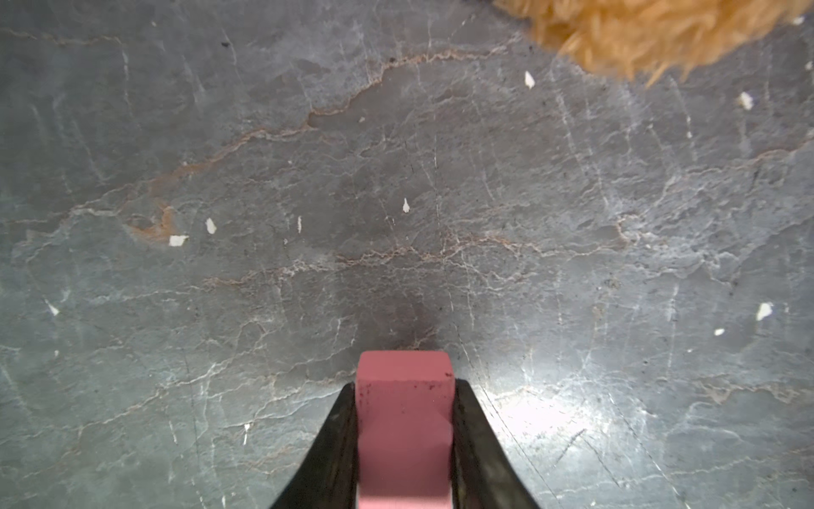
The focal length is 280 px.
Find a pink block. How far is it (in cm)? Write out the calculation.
Position in the image: (405, 382)
Opposite edges: (358, 429), (452, 429)
Span in pixels = 452 - 358 = 94 px
Actual span ≈ 2.6 cm
Distance = focal length × actual span / span in pixels = 280 × 2.6 / 94 = 7.7 cm
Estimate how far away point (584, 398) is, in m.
0.10
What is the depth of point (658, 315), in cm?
10.1
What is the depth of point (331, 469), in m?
0.07
